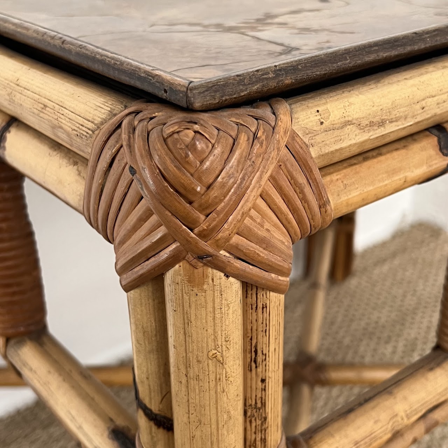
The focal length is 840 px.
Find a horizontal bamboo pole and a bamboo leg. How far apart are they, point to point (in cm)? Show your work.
Horizontal bamboo pole: at (340, 374), depth: about 101.2 cm
Bamboo leg: at (312, 329), depth: about 107.8 cm
Offset across the image: about 5.4 cm
Depth offset = 107.8 - 101.2 = 6.6 cm
Straight-line distance = sqrt(offset across the image^2 + depth offset^2) = sqrt(5.4^2 + 6.6^2) = 8.5 cm
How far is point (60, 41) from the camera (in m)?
0.660
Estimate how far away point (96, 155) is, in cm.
62.3
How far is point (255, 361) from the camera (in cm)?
65.7
